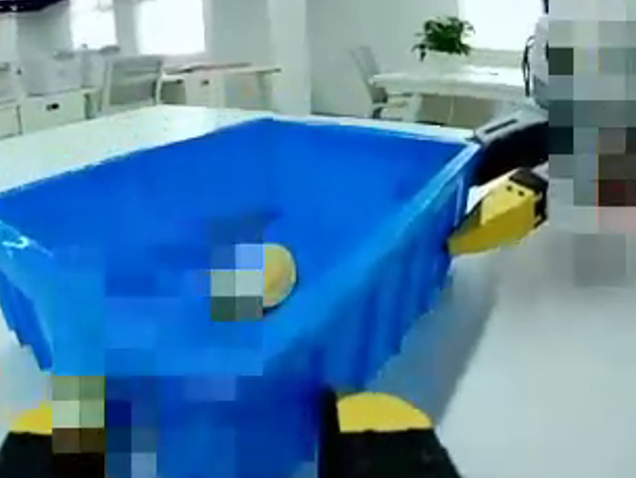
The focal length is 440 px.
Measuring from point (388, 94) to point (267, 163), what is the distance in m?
2.197

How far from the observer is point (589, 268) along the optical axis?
262 millimetres

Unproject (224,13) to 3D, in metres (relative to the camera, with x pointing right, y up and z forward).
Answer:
(-0.871, 2.246, 3.906)

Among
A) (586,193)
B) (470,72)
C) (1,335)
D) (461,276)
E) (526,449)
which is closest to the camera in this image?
(526,449)

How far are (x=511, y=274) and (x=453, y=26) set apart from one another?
268.7cm

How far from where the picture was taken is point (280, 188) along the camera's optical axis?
1.068 feet

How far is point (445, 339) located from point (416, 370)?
0.093 ft

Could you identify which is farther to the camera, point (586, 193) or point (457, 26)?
point (457, 26)

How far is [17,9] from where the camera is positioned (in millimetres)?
4750

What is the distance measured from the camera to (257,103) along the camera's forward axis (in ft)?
12.015

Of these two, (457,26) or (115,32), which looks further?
(115,32)

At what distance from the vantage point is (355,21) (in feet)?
14.602

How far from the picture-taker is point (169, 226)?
9.84 inches

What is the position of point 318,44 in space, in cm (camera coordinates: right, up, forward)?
(6.5, 220.9, 472.5)

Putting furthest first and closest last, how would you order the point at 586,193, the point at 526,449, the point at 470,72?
the point at 470,72
the point at 586,193
the point at 526,449

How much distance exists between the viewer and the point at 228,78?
131.41 inches

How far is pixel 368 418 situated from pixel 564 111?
23.7 centimetres

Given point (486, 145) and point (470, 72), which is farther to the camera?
point (470, 72)

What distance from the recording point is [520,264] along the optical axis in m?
0.272

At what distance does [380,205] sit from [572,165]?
0.424 feet

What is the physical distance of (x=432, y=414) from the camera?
0.162 m

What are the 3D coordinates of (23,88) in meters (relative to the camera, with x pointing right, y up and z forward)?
(-1.475, 0.747, 1.768)

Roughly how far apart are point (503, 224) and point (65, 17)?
675.7 centimetres
